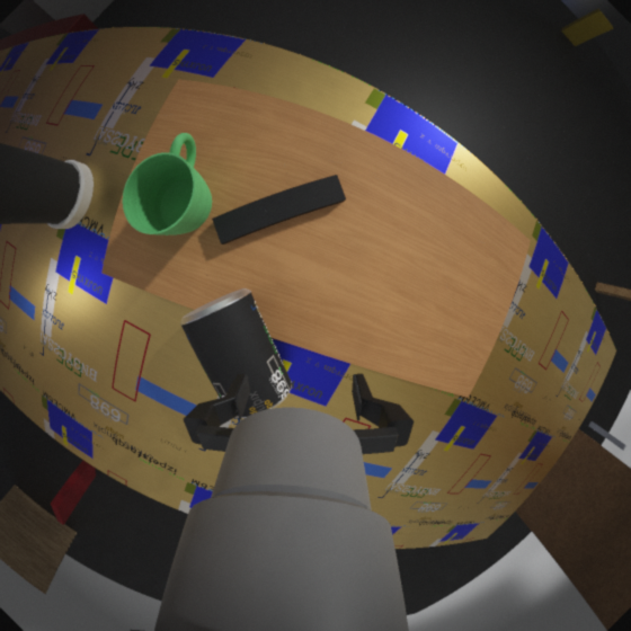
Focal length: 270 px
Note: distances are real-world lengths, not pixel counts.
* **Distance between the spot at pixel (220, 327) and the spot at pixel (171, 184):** 17.2 cm
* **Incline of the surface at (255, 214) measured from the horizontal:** 0 degrees
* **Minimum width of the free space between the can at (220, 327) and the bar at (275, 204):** 5.0 cm
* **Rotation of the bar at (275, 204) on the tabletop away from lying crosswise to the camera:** 19 degrees
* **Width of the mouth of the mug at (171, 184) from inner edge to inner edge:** 6.8 cm
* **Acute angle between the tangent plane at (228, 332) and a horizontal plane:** 19 degrees
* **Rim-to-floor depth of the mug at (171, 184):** 6.8 cm
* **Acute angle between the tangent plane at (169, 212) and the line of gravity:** 90 degrees
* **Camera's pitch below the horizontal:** 75 degrees
